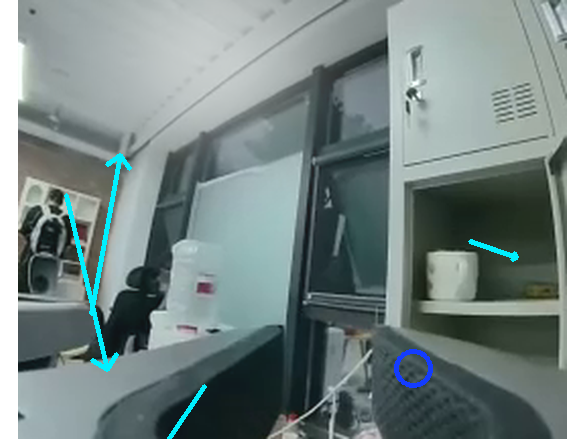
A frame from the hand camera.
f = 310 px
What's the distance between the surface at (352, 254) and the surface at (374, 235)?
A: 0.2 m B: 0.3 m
A
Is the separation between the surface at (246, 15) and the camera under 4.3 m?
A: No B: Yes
B
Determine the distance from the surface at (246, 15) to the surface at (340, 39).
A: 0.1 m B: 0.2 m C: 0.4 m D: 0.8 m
D
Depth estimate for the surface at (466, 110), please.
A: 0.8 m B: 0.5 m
B
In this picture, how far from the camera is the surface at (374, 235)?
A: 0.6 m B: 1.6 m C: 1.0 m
B
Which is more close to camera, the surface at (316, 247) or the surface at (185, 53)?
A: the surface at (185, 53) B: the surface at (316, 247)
B
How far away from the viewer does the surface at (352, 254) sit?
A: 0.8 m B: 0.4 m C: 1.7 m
C
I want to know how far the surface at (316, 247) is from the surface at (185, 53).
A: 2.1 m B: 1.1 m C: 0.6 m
A
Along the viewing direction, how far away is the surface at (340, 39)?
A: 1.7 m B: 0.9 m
A
